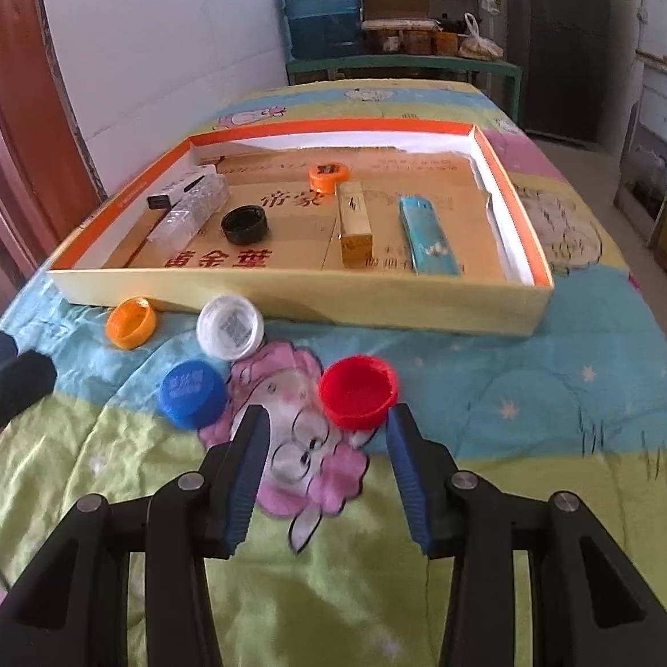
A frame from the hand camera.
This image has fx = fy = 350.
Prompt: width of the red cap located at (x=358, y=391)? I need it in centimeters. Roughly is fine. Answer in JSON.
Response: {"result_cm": 3}

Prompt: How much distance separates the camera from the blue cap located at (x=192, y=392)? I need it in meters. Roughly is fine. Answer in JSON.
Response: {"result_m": 0.14}

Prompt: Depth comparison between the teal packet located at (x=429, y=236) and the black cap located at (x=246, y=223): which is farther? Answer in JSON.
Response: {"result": "black cap"}

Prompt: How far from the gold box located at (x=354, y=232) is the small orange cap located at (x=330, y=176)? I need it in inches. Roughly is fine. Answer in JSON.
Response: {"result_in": 3}

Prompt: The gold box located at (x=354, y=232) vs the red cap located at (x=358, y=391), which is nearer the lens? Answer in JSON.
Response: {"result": "red cap"}

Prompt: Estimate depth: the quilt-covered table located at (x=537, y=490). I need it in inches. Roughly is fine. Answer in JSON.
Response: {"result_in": 4}

